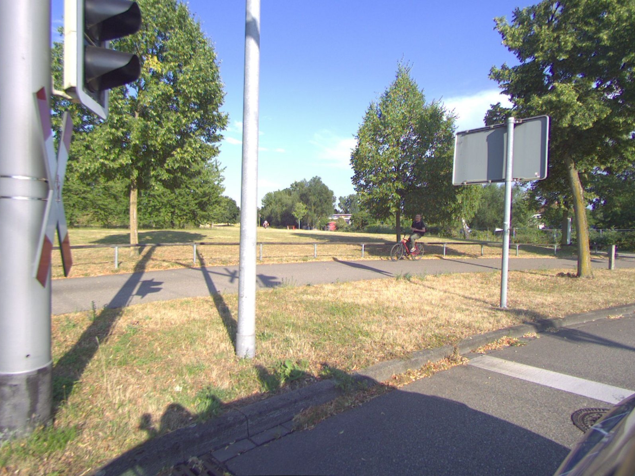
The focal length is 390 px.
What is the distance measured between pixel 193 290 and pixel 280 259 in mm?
5776

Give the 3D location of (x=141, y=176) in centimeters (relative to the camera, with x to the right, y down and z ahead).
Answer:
(-641, -216, 1387)

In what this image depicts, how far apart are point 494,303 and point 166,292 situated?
6.55 meters

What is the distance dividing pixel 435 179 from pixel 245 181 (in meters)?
15.3

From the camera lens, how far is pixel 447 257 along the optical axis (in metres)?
17.9

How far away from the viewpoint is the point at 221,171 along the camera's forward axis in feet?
132

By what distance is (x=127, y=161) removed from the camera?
12.3 meters

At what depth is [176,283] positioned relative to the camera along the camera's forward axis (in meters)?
8.99

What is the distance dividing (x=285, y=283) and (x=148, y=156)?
676cm

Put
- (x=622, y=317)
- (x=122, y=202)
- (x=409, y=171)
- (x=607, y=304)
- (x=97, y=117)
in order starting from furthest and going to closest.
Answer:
(x=122, y=202)
(x=409, y=171)
(x=607, y=304)
(x=622, y=317)
(x=97, y=117)

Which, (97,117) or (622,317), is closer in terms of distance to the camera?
(97,117)

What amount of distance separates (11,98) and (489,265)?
51.4 ft

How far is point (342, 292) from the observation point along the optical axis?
8344 millimetres

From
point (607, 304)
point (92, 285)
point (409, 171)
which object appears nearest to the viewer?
point (607, 304)

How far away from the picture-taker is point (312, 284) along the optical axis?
9134 millimetres

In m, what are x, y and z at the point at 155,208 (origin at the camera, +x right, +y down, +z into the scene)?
(-15.55, -2.67, 36.70)

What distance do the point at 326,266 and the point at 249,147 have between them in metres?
9.17

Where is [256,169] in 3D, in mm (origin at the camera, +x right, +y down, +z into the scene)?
(-669, -710, 4227)

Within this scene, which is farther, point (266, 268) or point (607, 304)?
point (266, 268)

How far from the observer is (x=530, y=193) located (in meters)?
23.7

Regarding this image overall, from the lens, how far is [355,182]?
2136cm

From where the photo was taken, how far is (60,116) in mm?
3016

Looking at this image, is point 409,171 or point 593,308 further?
point 409,171
